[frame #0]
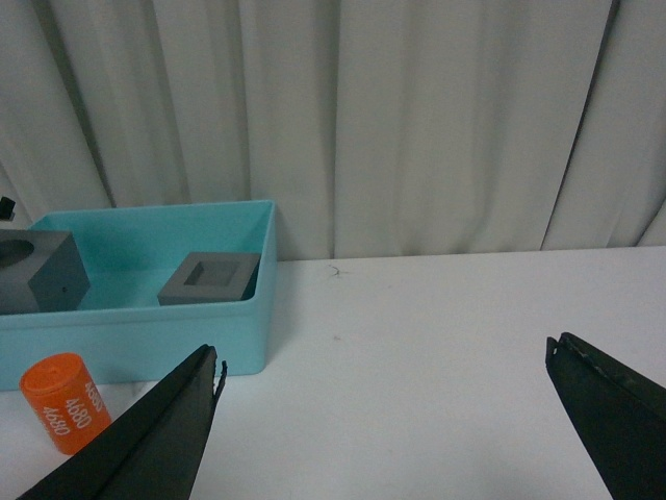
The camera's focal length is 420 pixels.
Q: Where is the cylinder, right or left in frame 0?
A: left
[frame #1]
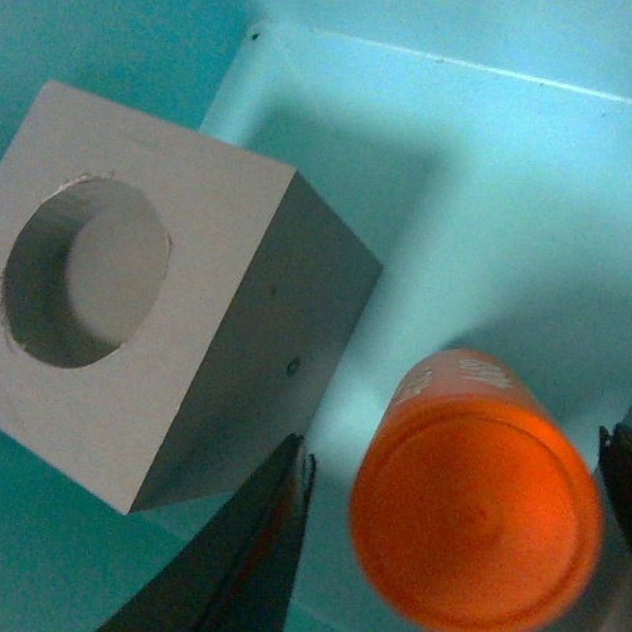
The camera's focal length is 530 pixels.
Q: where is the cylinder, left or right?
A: right
